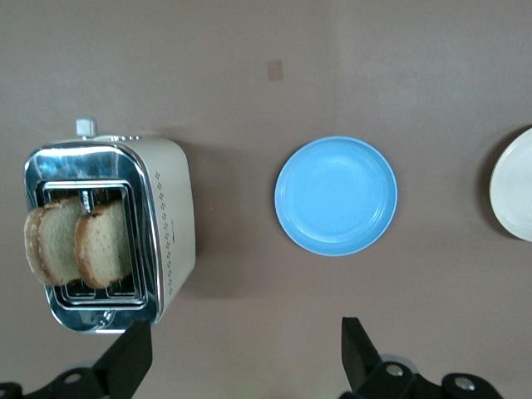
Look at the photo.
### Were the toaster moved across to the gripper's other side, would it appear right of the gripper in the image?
yes

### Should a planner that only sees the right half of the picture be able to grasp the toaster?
no

